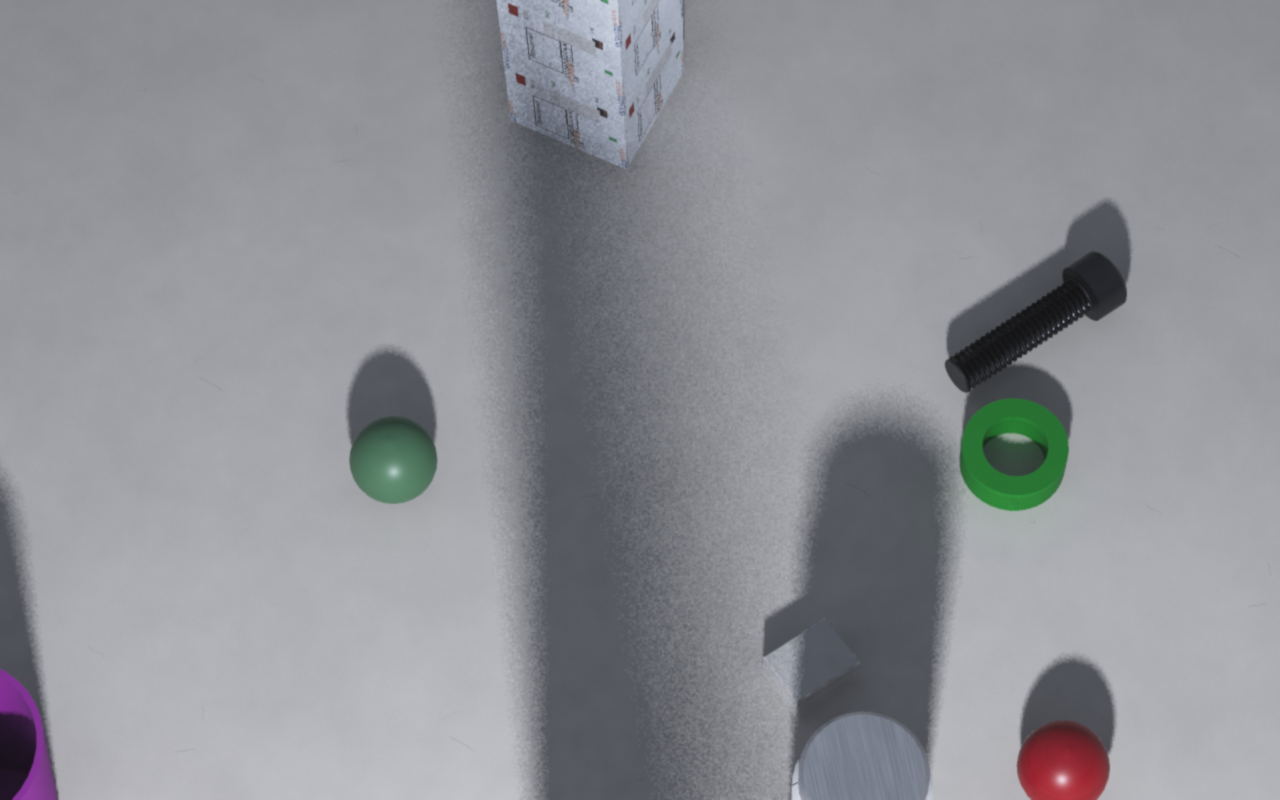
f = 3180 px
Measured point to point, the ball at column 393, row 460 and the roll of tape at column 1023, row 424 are 1.0ft apart.
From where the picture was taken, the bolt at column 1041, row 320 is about 5.1ft away.
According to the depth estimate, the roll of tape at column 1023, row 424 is 5.1ft from the camera.
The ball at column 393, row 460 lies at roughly 5.0ft from the camera.
